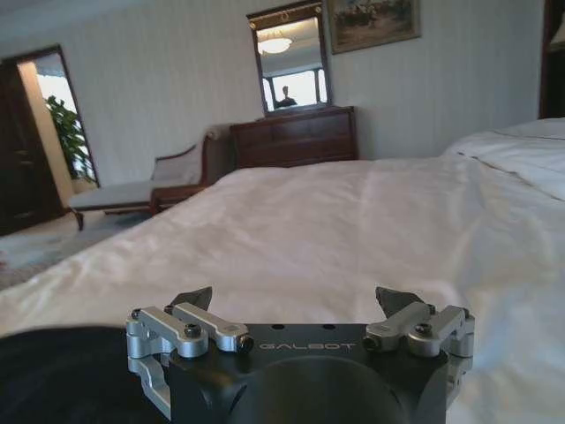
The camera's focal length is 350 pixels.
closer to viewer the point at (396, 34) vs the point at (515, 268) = point at (515, 268)
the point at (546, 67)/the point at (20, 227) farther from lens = point at (20, 227)
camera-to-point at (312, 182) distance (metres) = 1.2
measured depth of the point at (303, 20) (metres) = 3.2
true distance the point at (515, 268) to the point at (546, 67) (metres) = 3.3
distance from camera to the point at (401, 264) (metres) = 0.5
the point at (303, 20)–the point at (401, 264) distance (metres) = 3.3
